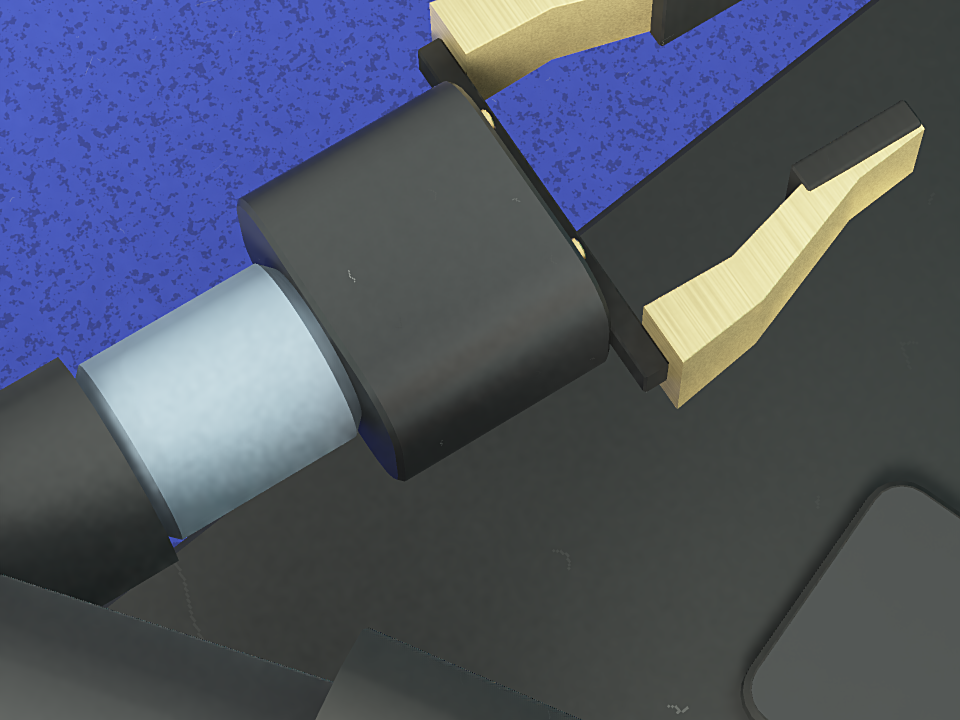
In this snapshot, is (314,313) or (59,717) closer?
(59,717)

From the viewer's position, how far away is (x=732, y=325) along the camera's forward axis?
605mm

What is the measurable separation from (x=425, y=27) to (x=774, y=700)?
0.905m

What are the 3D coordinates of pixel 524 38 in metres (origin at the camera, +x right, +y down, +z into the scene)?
(0.009, -0.068, 0.636)

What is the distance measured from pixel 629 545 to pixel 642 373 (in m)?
0.185

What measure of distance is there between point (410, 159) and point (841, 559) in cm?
22.4

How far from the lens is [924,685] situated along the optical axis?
0.775 meters

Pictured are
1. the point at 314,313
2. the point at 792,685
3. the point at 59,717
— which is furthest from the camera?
the point at 792,685

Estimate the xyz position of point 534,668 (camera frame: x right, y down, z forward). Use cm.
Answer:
(1.4, 8.0, 77.9)

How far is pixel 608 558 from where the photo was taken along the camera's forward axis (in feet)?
2.586

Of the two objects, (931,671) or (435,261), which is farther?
(931,671)

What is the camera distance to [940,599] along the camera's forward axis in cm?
78.1

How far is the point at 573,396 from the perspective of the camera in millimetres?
799

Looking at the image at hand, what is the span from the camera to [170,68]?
1616 millimetres

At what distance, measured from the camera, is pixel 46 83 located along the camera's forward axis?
1.610 meters

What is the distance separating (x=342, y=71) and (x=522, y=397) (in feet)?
3.356

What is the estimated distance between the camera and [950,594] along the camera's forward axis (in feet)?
2.565

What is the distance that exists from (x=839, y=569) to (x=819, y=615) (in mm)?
13

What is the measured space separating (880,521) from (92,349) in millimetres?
845

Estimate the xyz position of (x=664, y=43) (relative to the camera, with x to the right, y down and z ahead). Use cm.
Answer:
(4.0, -6.8, 65.3)

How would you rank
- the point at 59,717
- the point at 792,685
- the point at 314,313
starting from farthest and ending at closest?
1. the point at 792,685
2. the point at 314,313
3. the point at 59,717

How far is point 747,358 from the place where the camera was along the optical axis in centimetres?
80.5
